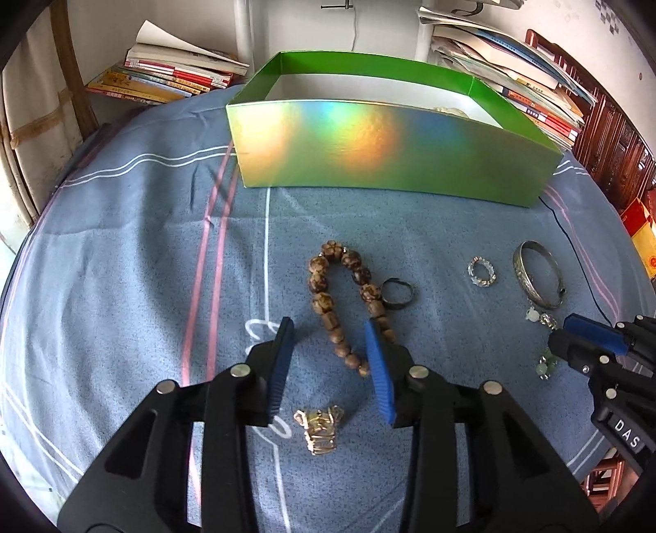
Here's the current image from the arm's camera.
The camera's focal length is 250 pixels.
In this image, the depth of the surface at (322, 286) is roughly 14 centimeters.
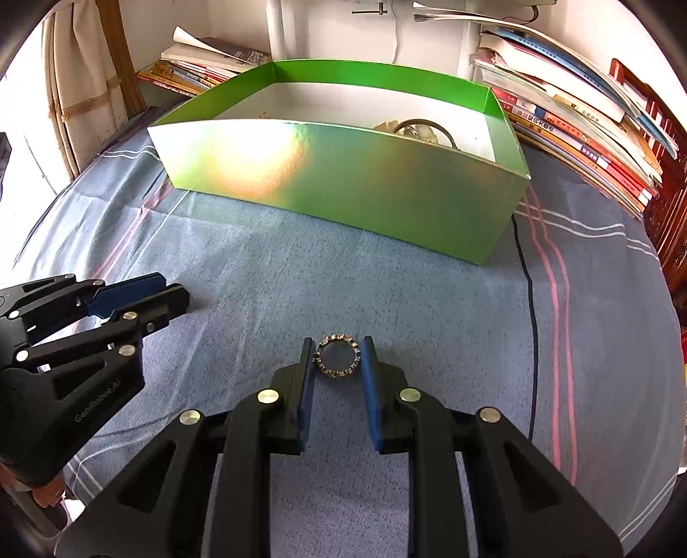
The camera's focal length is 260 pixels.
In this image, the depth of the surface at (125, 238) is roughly 18 centimeters.
